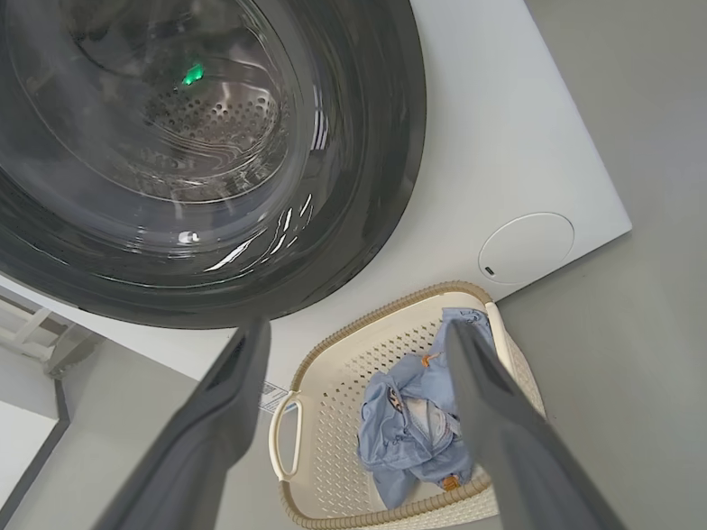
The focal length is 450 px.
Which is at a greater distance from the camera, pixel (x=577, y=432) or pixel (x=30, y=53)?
Pixel (x=577, y=432)
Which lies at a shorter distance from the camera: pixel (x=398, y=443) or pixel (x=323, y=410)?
Pixel (x=398, y=443)
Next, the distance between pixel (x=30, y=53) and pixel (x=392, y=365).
About 18.2 inches
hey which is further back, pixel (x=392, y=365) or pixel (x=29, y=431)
Pixel (x=29, y=431)
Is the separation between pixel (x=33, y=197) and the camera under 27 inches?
Yes
